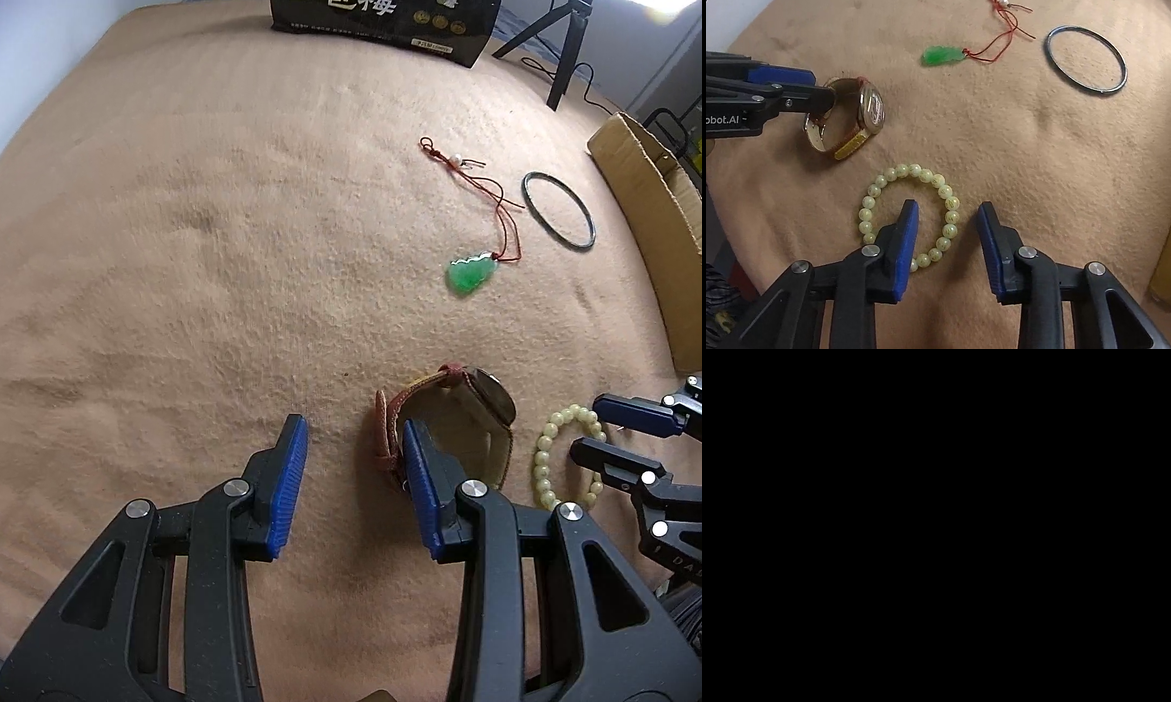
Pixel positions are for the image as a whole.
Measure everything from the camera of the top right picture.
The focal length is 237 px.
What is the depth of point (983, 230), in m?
0.099
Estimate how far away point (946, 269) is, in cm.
11.3
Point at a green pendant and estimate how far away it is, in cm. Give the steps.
Pixel: (943, 54)
Opposite edges: (921, 58), (962, 50)
Size in the image = √((962 − 921)² + (58 − 50)²) = 42 px
Actual size ≈ 3.0 cm
Depth = focal length × actual size / size in the image = 237 × 3.0 / 42 = 16.9 cm
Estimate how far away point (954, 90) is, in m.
0.153
